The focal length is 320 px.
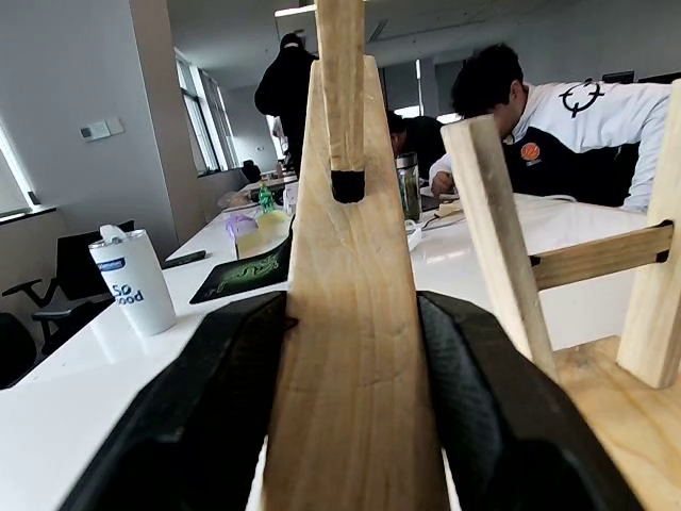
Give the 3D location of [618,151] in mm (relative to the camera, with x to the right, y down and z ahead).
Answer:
(743, -350, 882)

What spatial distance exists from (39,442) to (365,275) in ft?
1.56

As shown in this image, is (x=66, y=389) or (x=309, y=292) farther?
(x=66, y=389)

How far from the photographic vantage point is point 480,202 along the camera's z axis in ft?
0.67

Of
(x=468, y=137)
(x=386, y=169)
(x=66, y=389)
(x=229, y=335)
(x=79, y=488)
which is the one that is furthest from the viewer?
(x=66, y=389)

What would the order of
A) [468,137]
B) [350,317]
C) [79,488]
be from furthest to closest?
1. [468,137]
2. [350,317]
3. [79,488]

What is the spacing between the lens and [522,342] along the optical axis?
226 mm

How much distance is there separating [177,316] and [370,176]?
62.7 centimetres

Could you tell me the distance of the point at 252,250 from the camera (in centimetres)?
95.2

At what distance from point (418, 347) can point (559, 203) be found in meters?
0.92

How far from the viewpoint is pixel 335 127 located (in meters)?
0.10

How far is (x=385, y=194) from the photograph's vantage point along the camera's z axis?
0.11 metres

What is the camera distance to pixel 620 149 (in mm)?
872

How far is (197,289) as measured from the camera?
76.5 centimetres

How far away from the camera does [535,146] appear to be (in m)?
1.01

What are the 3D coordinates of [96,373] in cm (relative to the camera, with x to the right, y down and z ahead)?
(-37.6, 14.0, 48.2)

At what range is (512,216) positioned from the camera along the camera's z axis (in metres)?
0.20

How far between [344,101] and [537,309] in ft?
0.64

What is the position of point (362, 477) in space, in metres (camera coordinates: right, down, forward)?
(0.003, 0.041, 0.067)

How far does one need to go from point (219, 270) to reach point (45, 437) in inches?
20.94

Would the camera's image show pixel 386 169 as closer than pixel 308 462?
No

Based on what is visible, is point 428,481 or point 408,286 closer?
point 428,481

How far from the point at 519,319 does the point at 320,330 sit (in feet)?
0.60
